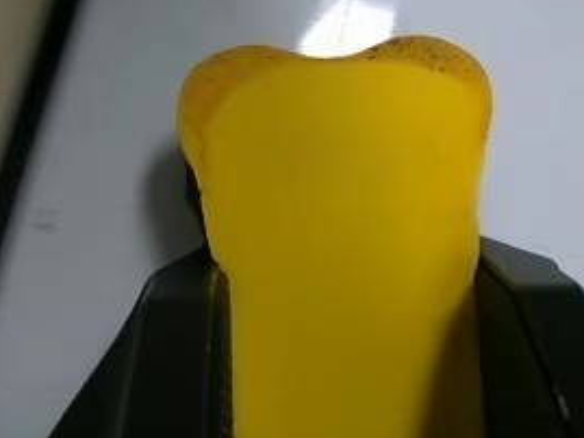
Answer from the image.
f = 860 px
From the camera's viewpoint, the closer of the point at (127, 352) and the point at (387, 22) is the point at (127, 352).
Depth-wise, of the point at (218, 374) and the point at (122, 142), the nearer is the point at (218, 374).
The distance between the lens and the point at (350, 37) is 0.114 meters.
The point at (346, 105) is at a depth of 0.092 meters.
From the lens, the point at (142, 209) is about 0.103 meters away.
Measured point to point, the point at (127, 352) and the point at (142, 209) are 0.027 meters apart.
